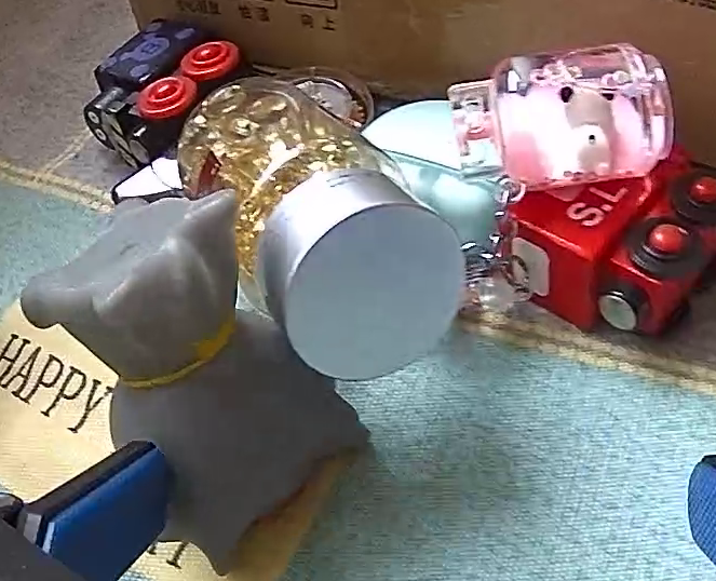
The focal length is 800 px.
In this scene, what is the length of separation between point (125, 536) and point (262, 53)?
0.623ft

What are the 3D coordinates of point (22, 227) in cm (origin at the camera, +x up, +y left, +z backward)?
(2.0, 10.9, -24.5)

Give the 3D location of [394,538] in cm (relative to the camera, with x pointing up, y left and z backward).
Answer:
(-5.3, -0.7, -16.7)

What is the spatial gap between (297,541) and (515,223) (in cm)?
8.9

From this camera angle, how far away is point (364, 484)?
0.177 metres

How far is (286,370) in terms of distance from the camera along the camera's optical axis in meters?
0.157

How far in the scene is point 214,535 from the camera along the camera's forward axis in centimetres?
15.6

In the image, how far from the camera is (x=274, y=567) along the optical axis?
0.550ft

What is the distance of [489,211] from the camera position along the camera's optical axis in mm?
194

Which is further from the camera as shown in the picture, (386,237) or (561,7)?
(561,7)

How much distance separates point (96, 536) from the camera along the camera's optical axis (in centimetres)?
10.4

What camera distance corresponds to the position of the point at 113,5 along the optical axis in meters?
0.321

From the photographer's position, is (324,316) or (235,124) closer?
(324,316)

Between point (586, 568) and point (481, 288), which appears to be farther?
point (481, 288)

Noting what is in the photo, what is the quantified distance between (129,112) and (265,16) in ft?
0.178

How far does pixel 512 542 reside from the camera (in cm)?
16.3

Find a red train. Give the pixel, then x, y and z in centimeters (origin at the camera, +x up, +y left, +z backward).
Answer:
(623, 253), at (0.8, -6.0, -17.7)

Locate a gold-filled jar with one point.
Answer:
(320,200)

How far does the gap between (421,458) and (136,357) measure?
7.5cm
